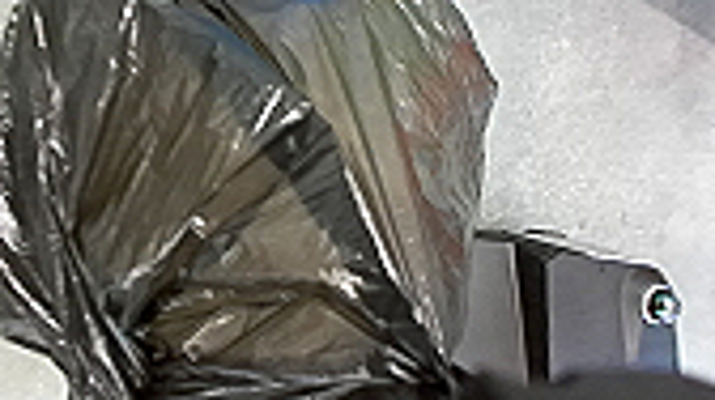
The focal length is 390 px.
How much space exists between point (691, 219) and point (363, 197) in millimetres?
1243

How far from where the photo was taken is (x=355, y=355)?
0.129 meters

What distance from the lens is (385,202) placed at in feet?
0.422

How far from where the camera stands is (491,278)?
1.680 feet

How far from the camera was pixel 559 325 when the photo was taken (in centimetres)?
48.4

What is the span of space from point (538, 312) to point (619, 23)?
0.812 metres

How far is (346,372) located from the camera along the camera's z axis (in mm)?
128

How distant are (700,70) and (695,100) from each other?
0.082m

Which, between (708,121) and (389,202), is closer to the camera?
(389,202)

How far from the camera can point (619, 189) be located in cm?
92.5

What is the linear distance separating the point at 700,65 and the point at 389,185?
1.305 metres

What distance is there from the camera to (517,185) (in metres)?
0.825

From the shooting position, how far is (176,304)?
0.453 feet

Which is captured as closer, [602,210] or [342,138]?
[342,138]

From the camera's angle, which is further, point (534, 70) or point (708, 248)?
point (708, 248)

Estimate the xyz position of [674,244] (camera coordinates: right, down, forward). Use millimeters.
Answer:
(813, 115, 988)

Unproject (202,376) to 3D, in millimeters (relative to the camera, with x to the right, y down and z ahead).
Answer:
(-54, 61, 133)

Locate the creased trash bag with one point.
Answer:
[257, 214]
